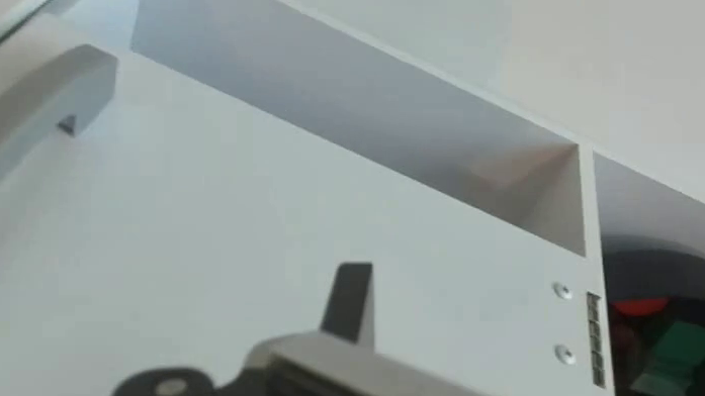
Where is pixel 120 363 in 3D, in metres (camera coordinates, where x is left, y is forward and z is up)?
(0.060, 0.205, -0.044)

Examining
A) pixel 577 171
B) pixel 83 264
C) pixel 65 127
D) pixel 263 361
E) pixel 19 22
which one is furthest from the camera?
pixel 577 171

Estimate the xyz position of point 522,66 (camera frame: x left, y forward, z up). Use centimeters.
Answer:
(-10.3, 43.9, 8.0)

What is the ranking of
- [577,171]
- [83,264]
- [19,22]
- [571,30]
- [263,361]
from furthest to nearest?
1. [571,30]
2. [577,171]
3. [19,22]
4. [83,264]
5. [263,361]

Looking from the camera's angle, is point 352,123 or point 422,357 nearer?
point 422,357

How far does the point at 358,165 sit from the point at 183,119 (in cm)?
6.8

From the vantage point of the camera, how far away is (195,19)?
1.271ft

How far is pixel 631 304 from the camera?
43.7 centimetres

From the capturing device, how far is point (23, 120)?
0.682 feet

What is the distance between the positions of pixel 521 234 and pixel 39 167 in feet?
0.588

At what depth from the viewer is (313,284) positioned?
24.6cm

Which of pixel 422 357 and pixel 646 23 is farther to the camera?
pixel 646 23

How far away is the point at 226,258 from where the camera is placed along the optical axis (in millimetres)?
241

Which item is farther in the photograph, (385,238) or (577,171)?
(577,171)

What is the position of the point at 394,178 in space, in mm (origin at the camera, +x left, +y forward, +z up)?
(-18, 301, 8)

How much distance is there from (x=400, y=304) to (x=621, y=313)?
0.797ft

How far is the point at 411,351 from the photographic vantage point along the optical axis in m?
0.240

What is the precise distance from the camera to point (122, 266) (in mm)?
226

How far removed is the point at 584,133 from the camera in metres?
0.457

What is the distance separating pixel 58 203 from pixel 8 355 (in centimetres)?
5.3

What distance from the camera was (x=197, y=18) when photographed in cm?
38.6

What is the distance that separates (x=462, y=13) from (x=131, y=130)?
0.230 m

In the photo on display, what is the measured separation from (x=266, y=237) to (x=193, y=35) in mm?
179
